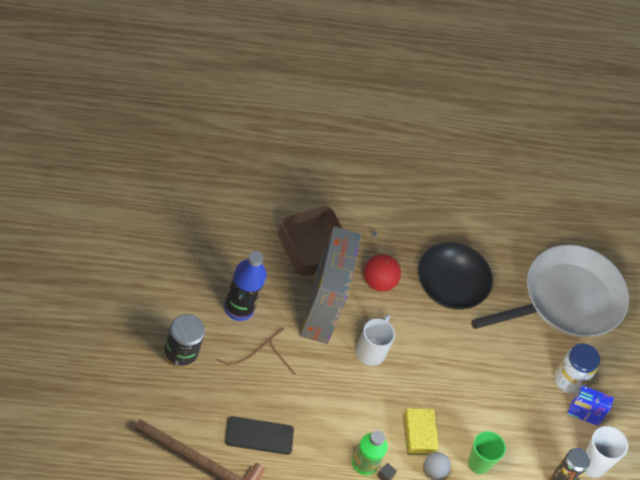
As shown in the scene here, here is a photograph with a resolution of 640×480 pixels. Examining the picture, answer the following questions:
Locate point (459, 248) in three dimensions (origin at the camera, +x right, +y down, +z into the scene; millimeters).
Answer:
(315, 19, 4531)

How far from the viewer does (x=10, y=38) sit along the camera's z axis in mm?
4632

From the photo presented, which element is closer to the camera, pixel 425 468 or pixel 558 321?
pixel 425 468

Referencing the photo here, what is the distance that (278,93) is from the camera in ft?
15.43

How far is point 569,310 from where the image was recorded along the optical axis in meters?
4.54

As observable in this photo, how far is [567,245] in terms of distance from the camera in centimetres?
458.6

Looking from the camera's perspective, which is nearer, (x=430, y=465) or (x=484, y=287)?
(x=430, y=465)

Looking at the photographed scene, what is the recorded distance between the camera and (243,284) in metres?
4.23

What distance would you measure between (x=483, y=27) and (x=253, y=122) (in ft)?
2.22

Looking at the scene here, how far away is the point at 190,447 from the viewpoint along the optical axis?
4174 millimetres

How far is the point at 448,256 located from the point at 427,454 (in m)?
0.50

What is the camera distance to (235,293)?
4278 mm

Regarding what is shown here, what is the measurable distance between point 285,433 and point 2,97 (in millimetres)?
1025

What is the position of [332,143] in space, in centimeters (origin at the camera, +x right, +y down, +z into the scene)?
(2.9, -22.4, 466.0)

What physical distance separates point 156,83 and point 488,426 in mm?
1112

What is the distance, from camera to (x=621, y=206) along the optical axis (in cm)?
473.3
